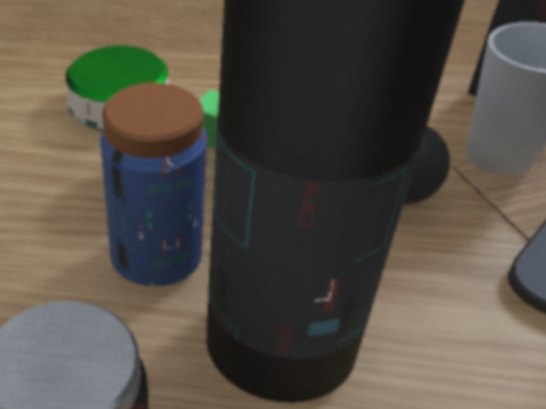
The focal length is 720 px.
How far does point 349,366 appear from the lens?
40.5 cm

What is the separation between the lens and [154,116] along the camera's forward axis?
39.0cm

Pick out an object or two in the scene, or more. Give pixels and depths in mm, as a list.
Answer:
- can [107, 79]: 569 mm

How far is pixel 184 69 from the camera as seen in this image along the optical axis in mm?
656

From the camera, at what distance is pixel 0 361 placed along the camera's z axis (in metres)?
0.276

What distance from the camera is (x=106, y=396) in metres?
0.270

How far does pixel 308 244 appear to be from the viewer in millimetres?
319
